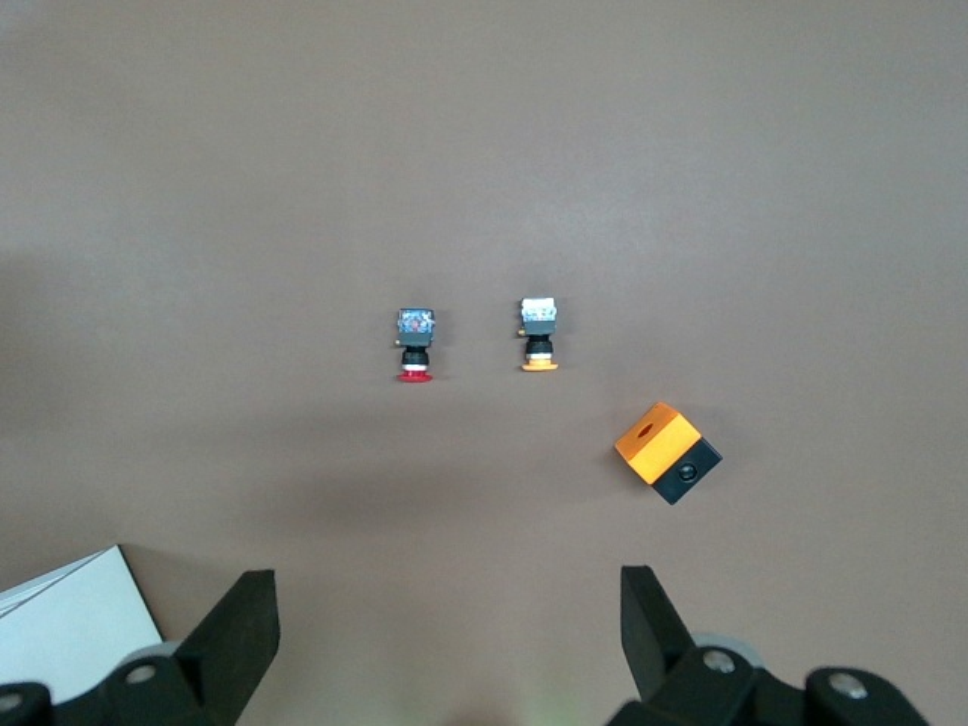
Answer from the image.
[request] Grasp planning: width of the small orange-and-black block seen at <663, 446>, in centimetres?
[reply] 9 cm or so.
